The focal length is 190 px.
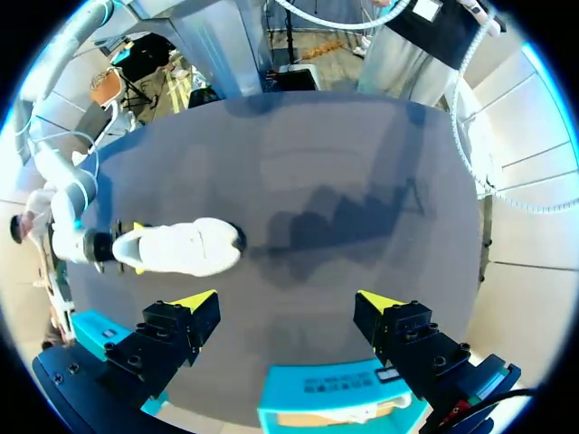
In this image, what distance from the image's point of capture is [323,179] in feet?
1.209

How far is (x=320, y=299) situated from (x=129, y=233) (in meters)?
0.423

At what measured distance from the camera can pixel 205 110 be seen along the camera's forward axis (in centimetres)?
39.8

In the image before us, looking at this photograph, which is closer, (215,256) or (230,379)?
(215,256)

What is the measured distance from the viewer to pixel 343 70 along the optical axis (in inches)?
46.57

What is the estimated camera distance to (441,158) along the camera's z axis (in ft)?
1.157

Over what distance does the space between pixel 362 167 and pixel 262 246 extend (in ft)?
0.846

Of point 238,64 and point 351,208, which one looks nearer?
point 351,208

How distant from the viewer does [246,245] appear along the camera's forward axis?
370 mm

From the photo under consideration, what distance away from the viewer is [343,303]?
0.349m

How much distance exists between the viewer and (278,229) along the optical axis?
368mm

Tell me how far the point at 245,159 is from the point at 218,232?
16.8 cm

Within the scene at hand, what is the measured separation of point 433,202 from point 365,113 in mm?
262

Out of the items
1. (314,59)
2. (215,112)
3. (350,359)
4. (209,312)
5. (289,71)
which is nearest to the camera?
(209,312)

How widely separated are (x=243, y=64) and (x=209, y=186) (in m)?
0.567

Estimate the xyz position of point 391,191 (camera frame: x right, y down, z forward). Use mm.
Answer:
(217, -63, 358)

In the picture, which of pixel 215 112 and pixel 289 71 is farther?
pixel 289 71

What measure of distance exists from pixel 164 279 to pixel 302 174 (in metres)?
0.403

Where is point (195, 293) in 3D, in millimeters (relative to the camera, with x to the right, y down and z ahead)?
(-206, 161, 370)

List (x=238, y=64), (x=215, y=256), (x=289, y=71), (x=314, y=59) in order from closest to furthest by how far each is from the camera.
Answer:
(x=215, y=256) < (x=238, y=64) < (x=289, y=71) < (x=314, y=59)

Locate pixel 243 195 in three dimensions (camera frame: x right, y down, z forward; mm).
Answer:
(-89, -51, 377)

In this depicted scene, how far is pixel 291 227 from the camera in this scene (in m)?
0.366

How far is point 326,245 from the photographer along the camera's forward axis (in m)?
0.360
